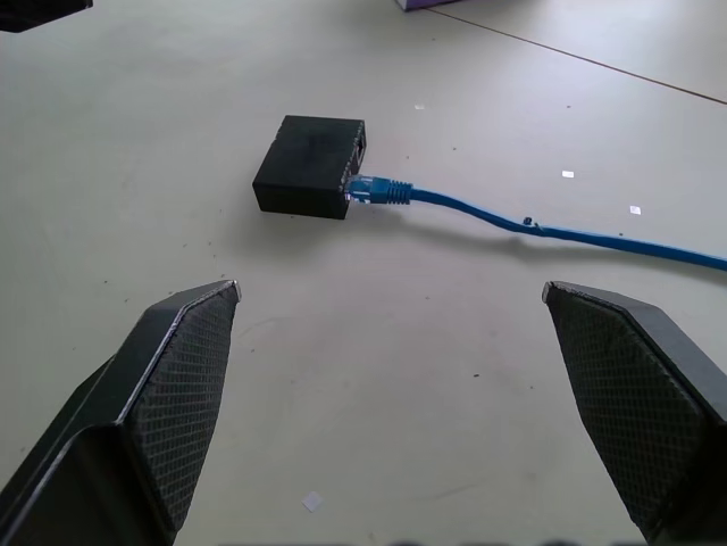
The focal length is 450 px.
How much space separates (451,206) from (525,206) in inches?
1.39

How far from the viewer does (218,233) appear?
22.1cm

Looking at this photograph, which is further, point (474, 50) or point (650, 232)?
point (474, 50)

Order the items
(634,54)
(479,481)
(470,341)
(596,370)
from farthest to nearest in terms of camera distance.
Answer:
(634,54)
(470,341)
(479,481)
(596,370)

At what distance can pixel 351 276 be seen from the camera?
0.641ft

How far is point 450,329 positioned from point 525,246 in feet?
0.180

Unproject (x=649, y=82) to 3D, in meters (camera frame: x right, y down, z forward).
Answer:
(0.172, -0.112, 0.261)

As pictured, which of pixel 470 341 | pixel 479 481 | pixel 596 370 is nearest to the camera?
pixel 596 370

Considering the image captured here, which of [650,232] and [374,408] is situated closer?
[374,408]

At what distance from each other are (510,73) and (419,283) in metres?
0.176

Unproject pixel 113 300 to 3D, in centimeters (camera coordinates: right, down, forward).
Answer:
(-11.0, 1.3, 20.1)

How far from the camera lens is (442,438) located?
142 millimetres

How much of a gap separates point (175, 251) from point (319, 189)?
77 mm

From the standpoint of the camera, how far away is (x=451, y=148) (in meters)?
0.240

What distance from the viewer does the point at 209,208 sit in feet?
0.760

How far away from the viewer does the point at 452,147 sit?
241mm

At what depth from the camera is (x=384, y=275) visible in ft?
0.635

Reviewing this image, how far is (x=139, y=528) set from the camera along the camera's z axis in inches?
2.47

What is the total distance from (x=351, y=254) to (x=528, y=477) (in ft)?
0.375

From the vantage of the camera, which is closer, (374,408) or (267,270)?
(374,408)

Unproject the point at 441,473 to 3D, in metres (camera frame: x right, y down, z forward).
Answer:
(0.026, 0.061, 0.136)

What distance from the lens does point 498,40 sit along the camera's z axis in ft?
1.008

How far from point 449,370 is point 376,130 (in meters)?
0.154
